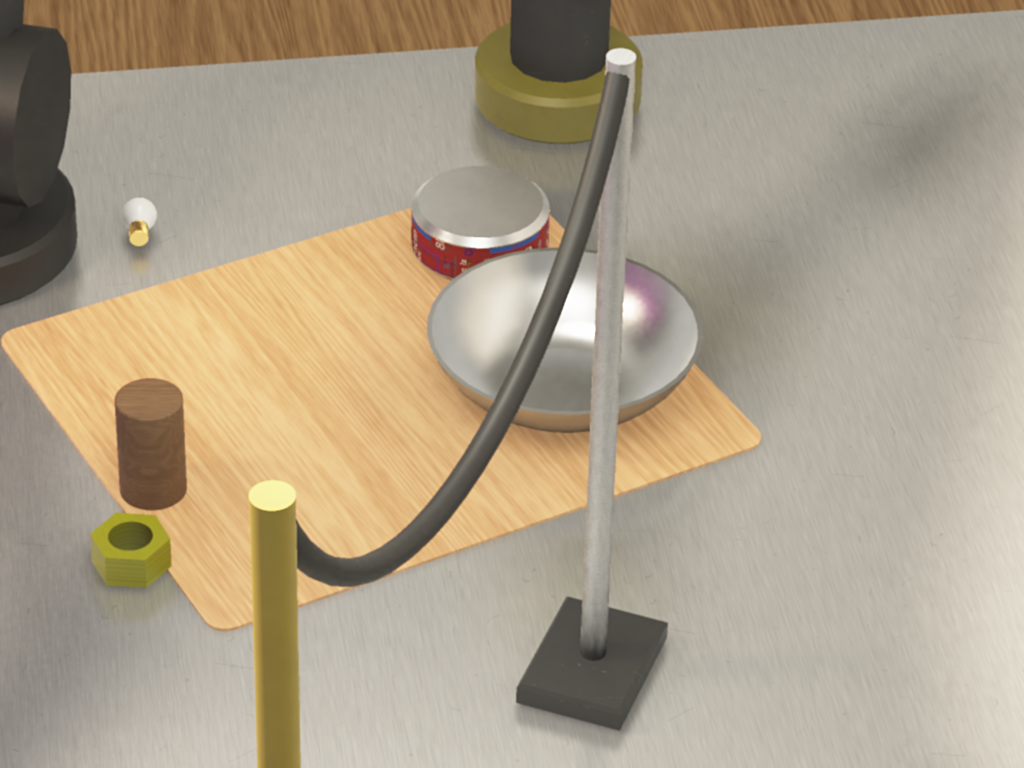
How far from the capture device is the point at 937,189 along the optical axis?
233.2 centimetres

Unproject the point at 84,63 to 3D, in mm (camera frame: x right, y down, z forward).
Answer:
(-479, -359, 4100)

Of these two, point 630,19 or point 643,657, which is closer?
point 643,657

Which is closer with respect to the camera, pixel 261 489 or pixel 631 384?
pixel 261 489

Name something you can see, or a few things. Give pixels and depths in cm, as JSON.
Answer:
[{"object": "can", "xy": [476, 218], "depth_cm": 223.2}, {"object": "bowl", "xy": [560, 390], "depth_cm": 215.0}]

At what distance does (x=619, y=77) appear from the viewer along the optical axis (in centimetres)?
172.3

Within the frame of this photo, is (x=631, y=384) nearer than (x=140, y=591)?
No

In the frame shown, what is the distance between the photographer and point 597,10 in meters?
2.33

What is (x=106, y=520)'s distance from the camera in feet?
6.64

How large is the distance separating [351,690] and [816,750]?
24.9 centimetres

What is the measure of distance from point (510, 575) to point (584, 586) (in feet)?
0.36

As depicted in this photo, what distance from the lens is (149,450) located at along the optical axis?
6.675 feet

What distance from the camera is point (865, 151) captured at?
236.4 cm

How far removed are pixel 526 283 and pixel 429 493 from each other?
0.578 feet

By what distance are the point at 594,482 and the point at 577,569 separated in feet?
0.54

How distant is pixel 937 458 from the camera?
2.12 meters

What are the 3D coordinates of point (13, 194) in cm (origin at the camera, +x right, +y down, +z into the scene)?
(-29.5, -11.2, 216.3)

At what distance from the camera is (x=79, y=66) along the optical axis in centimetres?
409.5
